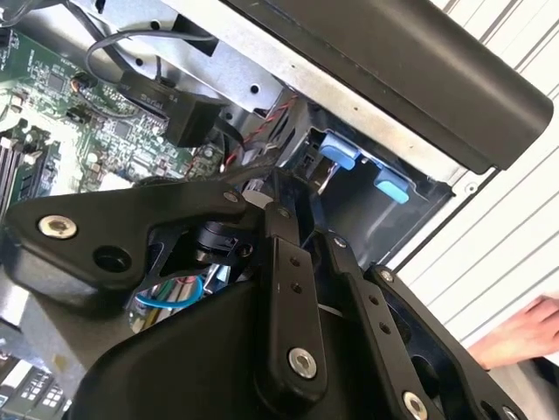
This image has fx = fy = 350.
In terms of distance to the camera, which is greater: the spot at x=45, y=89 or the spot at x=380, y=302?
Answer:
spot at x=45, y=89
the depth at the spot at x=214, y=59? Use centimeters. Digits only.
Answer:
19.0
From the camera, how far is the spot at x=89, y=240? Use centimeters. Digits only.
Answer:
7.0
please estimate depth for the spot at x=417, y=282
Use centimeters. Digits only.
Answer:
38.2
